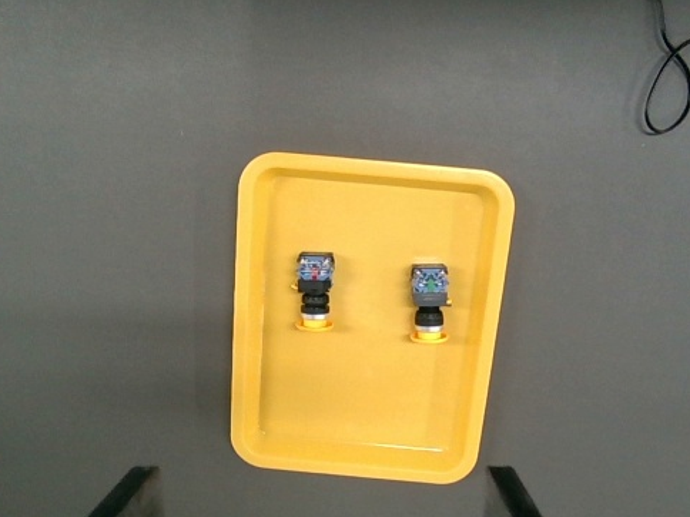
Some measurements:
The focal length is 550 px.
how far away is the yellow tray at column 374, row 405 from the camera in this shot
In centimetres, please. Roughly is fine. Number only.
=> 60
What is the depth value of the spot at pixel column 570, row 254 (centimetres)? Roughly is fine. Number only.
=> 56
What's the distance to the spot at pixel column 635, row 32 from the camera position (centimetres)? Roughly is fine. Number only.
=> 52
